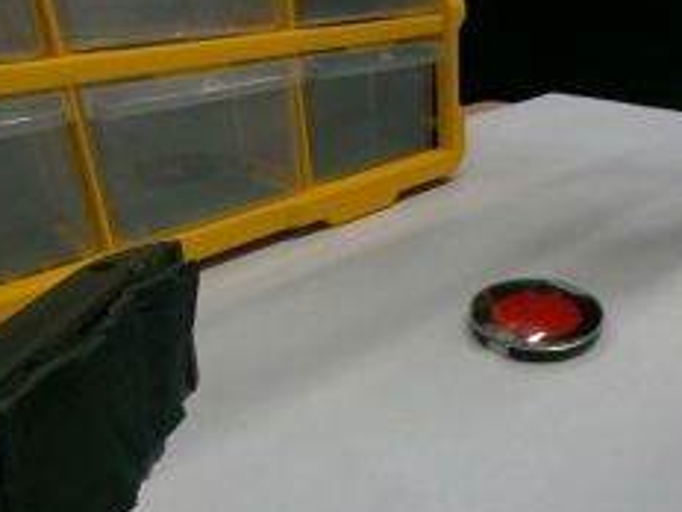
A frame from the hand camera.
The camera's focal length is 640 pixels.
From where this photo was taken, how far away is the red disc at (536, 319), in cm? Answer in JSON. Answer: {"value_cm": 27.7}
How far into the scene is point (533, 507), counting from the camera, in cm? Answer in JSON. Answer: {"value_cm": 19.5}
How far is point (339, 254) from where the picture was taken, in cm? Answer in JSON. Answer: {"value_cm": 37.4}
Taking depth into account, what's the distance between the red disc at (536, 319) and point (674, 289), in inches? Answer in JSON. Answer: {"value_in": 3.4}
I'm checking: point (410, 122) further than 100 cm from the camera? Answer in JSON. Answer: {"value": false}
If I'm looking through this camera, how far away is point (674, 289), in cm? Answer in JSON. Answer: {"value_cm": 30.2}
